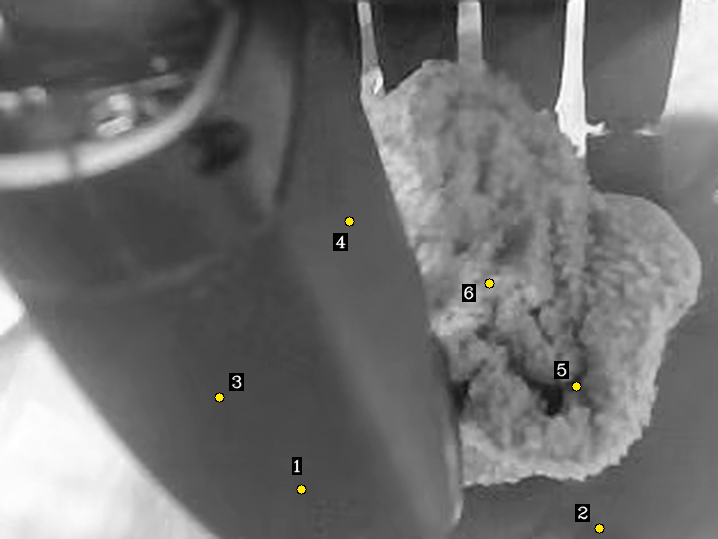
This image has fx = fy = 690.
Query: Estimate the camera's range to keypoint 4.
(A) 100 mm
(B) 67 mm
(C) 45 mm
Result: (B)
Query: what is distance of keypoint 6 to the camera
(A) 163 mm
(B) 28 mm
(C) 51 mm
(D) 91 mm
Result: (D)
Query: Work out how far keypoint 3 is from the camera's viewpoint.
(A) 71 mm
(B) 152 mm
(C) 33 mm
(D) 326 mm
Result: (A)
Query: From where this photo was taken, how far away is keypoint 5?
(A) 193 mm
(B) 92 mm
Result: (B)
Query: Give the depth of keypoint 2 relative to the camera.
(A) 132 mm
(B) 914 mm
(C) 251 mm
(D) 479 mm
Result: (A)
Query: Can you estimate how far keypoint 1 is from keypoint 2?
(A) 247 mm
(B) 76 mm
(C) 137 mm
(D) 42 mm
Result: (B)
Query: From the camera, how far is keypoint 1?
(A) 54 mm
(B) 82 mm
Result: (B)
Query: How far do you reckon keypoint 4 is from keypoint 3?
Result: 21 mm
